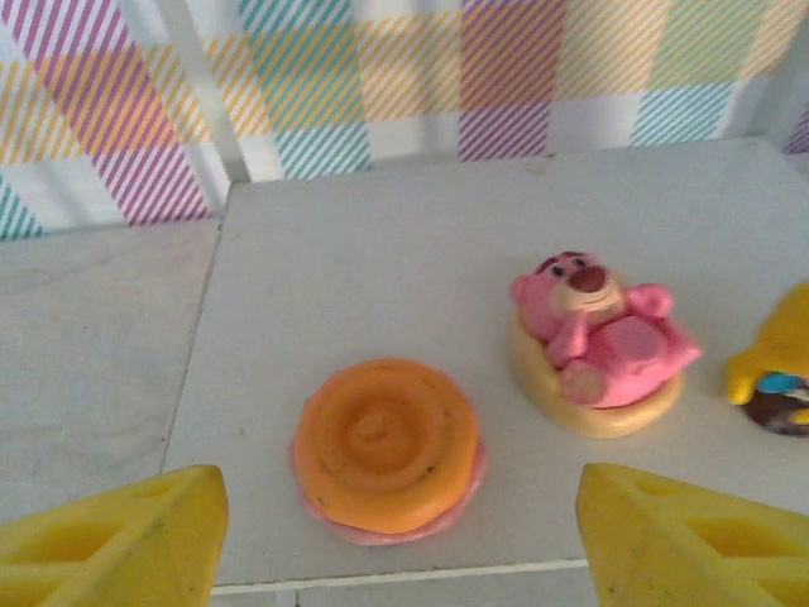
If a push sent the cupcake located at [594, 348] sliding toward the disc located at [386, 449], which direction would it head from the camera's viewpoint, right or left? Left
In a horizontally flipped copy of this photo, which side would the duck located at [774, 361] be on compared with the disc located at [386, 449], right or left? Left
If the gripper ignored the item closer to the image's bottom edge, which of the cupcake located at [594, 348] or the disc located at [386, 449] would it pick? The cupcake
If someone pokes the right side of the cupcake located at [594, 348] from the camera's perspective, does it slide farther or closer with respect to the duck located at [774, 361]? Farther
